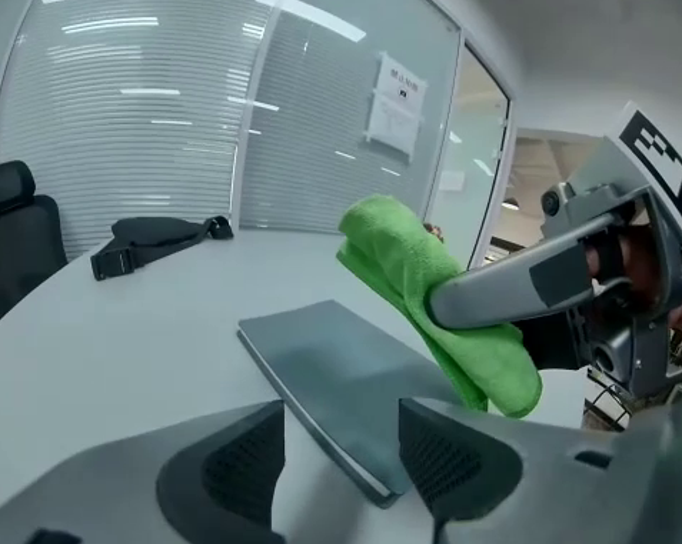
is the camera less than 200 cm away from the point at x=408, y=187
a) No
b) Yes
b)
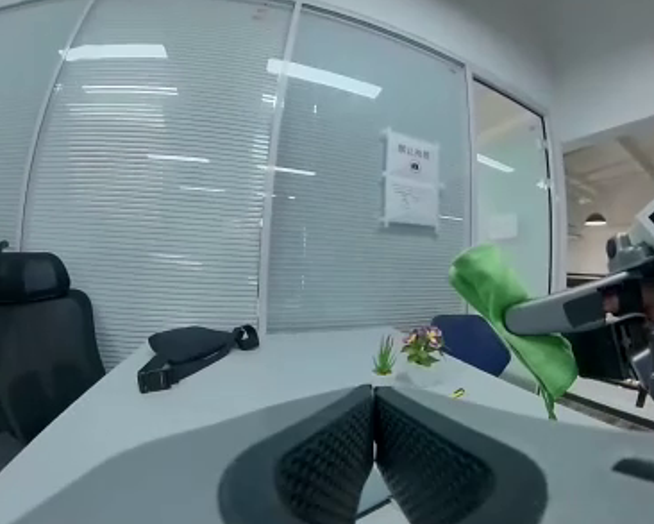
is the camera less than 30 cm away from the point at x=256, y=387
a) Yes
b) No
b)
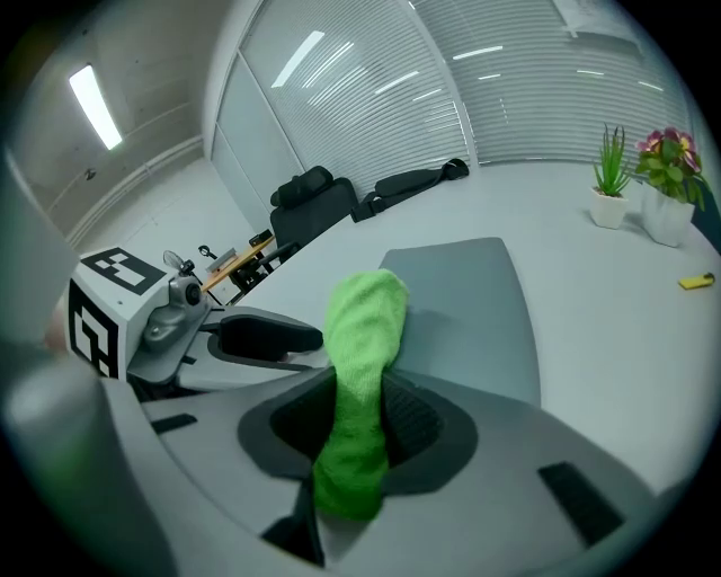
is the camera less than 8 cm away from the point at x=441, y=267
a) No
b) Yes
a)
